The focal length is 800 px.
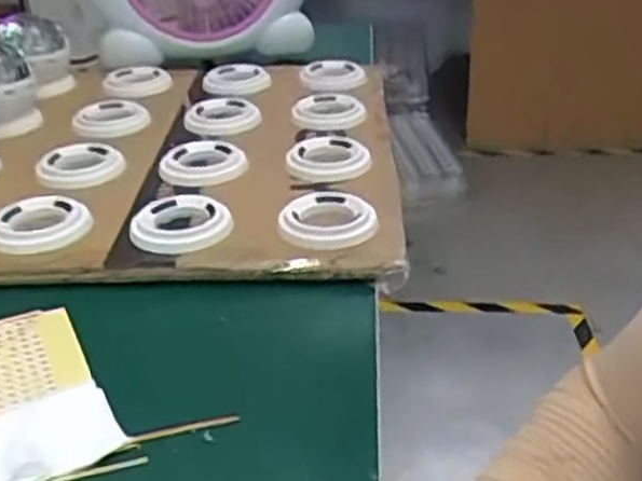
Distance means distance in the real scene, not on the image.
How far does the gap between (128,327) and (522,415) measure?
153.7cm

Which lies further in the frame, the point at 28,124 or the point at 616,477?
the point at 28,124

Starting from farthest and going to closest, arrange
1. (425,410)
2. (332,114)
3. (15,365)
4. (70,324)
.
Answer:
(425,410)
(332,114)
(70,324)
(15,365)

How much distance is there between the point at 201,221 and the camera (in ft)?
1.978

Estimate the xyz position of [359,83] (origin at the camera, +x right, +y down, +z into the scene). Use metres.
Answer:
(0.045, -0.181, 0.926)

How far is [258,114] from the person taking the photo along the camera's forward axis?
34.24 inches

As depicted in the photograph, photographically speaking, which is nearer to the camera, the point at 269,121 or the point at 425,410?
the point at 269,121

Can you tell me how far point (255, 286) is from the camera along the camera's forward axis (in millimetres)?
557

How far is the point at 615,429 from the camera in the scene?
335mm

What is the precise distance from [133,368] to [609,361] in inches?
13.46

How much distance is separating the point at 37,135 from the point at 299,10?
38.2 cm

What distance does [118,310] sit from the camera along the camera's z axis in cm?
55.6

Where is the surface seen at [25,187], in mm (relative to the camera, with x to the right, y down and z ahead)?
(-363, -66, 999)

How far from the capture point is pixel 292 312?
1.946ft

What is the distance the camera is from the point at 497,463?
346 mm

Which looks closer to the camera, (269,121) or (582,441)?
(582,441)

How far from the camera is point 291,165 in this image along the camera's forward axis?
2.268 feet

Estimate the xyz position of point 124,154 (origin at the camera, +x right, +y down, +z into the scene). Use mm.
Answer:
(-185, -81, 763)

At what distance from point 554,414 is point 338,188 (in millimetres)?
327

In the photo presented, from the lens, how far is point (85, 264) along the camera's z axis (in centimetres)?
57.1

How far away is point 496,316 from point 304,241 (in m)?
1.598

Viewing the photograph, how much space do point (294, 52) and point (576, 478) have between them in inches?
35.30

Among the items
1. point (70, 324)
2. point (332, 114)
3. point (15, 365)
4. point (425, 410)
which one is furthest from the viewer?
point (425, 410)
